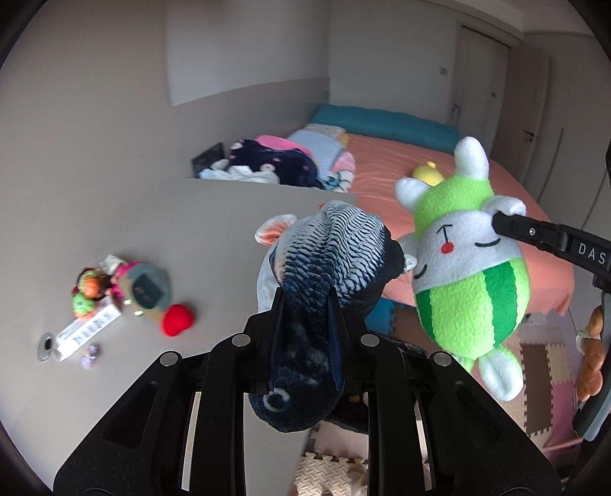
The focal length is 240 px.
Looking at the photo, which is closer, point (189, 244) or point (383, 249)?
point (383, 249)

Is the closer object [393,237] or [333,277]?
[333,277]

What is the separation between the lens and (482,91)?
2.354 m

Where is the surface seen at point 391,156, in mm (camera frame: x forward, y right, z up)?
(1456, 578, 598)

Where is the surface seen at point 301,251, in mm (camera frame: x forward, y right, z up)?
(123, -3, -4)

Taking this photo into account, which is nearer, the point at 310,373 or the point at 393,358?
the point at 393,358

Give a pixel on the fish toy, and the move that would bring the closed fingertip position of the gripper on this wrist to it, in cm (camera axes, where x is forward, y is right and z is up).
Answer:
(306,343), offset (-3.0, 0.0, -1.0)

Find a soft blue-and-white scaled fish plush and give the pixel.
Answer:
[325, 260]

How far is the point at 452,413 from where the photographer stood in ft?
0.139

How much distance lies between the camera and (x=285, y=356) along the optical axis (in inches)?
3.83

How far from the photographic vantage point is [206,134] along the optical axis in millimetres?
649

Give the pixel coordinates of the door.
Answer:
(485,76)

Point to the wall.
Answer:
(95, 153)

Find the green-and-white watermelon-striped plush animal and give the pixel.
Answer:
(466, 267)

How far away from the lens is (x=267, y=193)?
51.7 cm

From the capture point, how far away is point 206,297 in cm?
30.4

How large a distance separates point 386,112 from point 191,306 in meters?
2.131

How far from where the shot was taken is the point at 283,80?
3.683ft

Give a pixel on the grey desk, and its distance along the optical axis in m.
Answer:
(133, 191), 0.434 m

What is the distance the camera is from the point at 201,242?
39.5cm

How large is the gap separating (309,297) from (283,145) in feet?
2.540

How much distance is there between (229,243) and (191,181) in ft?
1.057

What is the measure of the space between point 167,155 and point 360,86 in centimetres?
268.5
